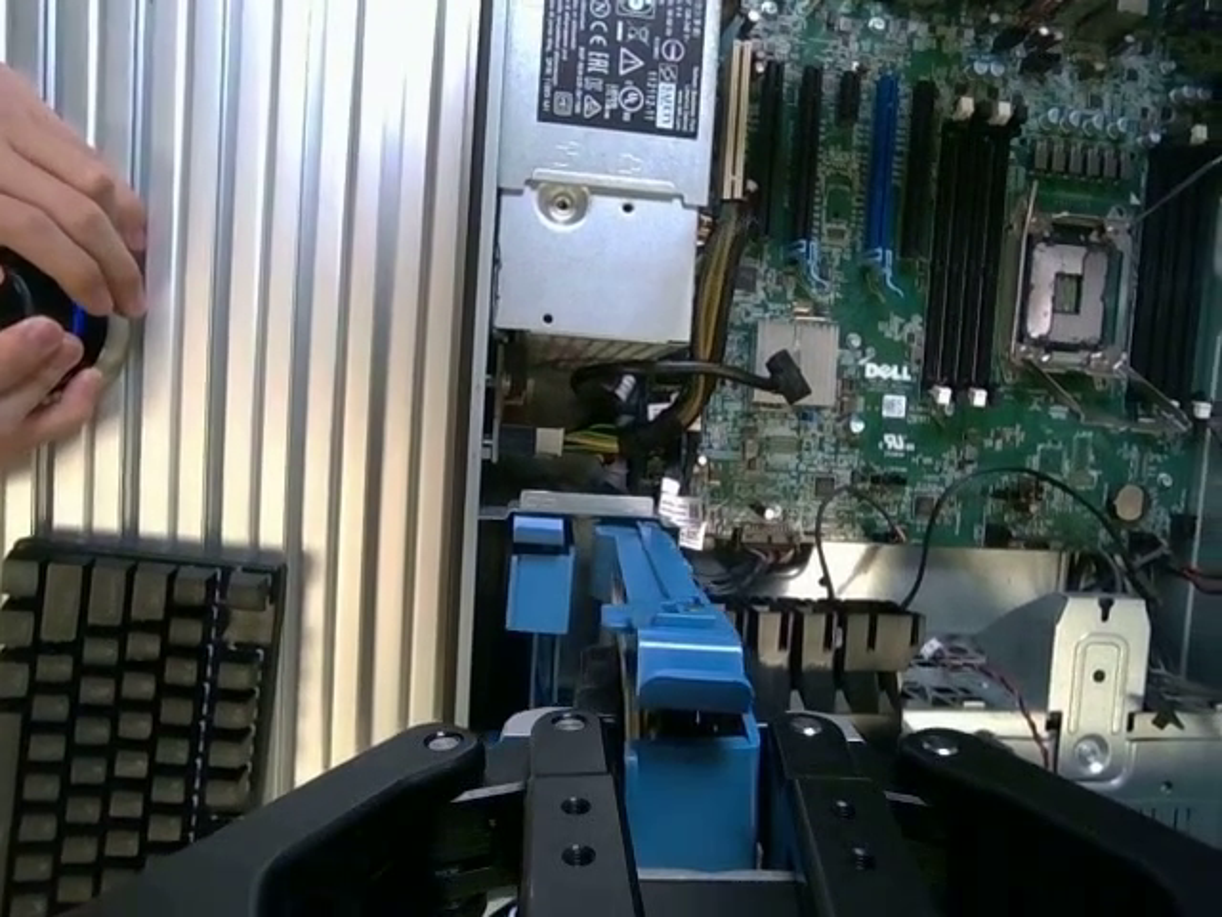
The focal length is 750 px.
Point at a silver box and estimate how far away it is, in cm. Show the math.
Location: (600, 201)
Edges: (499, 162), (708, 172)
Size in the image = sqrt((708 - 499)^2 + (172 - 162)^2) = 209 px
Physical size ≈ 6.6 cm
Distance = focal length * physical size / size in the image = 750 * 6.6 / 209 = 23.7 cm
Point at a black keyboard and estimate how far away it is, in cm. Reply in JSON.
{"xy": [138, 658], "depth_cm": 36.1}
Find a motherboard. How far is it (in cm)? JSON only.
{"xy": [978, 287], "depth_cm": 40.9}
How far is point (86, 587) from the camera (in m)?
0.360
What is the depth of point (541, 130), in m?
0.233
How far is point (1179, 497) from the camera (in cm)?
43.6
